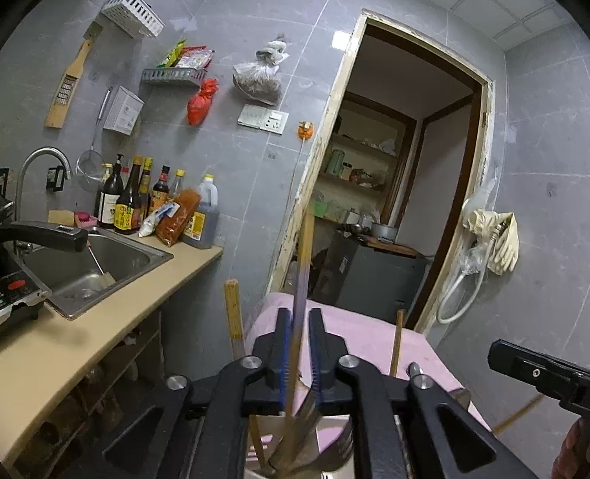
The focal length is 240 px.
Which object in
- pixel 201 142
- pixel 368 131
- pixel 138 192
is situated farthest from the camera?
pixel 368 131

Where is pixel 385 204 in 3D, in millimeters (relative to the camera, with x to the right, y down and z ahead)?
(815, -325, 2069)

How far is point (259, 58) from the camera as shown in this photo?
68.6 cm

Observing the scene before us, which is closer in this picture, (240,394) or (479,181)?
(240,394)

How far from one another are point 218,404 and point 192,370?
1184 millimetres

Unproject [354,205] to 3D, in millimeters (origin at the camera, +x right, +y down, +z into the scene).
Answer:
(547, -315, 2192)

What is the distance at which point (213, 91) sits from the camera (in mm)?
745

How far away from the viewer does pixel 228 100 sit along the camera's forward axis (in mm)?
785

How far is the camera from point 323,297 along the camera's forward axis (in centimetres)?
153.0

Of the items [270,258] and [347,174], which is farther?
[347,174]

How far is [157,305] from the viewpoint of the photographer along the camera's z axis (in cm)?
41.8

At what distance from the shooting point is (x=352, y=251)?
130.4 cm

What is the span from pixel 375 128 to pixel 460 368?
6.849 ft

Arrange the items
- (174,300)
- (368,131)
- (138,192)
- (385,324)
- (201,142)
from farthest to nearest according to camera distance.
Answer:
(368,131), (174,300), (201,142), (138,192), (385,324)

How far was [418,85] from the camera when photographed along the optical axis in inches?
56.72

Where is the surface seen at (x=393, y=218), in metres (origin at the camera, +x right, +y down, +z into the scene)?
(0.865, -0.193, 2.017)

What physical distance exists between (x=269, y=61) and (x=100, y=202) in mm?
762

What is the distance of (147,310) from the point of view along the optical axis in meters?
0.378

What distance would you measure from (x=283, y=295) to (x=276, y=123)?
1.943 ft

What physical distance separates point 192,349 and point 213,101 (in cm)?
105.6

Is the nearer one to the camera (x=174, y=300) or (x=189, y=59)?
(x=189, y=59)

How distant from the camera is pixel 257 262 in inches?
35.20

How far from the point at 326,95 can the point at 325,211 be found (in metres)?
1.412
